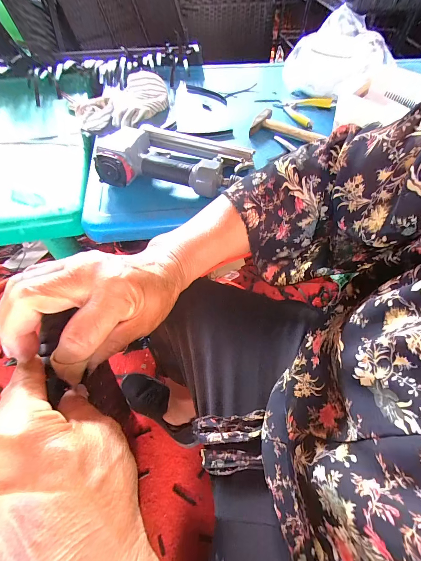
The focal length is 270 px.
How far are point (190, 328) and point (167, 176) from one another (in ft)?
0.81

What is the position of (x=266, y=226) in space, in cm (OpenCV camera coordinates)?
(5.2, -5.1, 25.2)

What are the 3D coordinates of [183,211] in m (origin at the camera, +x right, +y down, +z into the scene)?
(-0.044, -0.113, 0.439)

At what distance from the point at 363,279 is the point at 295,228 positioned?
94 millimetres

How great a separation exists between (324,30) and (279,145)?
0.37 meters

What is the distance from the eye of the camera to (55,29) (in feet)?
2.75

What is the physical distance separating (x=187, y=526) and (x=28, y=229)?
696 millimetres

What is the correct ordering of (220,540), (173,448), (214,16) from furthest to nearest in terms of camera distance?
(214,16) → (173,448) → (220,540)

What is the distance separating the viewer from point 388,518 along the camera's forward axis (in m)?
0.14

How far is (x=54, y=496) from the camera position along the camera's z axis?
107 mm

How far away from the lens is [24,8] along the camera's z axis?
771 mm

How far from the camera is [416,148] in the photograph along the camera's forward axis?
0.612ft

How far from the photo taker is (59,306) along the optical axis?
0.16 metres

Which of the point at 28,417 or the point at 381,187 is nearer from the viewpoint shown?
the point at 28,417

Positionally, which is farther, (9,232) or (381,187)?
(9,232)

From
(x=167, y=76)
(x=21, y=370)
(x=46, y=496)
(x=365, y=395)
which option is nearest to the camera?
(x=46, y=496)

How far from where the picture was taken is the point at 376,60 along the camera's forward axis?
61.4 cm

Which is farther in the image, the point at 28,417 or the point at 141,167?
the point at 141,167

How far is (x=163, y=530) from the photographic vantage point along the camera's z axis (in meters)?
0.60

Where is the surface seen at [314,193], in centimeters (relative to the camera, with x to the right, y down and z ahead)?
(9.6, -8.1, 25.1)

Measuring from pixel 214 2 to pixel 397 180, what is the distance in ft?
8.20

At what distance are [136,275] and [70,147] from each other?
21.53 inches

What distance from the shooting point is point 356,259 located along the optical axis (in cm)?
31.0
